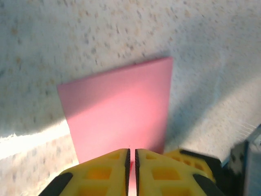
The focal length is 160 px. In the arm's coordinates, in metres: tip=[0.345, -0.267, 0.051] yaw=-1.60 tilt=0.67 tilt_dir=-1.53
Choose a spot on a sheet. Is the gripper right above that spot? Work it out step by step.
Sheet: at (122, 107)
Going straight down, the gripper lands at: (100, 125)
Gap right in the picture: about 0.020 m
Gap up in the picture: about 0.009 m
Picture right, in the arm's axes = (cos(yaw), sin(yaw)) = (cos(-1.60), sin(-1.60)) = (-0.029, -1.000)
Picture up, in the arm's axes = (-sin(yaw), cos(yaw)) = (1.000, -0.029)
Move = gap right * picture right + gap up * picture up = 0.020 * (-0.029, -1.000) + 0.009 * (1.000, -0.029) = (0.008, -0.020) m
New position = tip + move = (0.345, -0.267) + (0.008, -0.020) = (0.353, -0.287) m
Length of the move = sqrt(0.008^2 + (-0.020)^2) = 0.022 m
Lined up (within 0.02 m)? 0.022 >= 0.02, so no
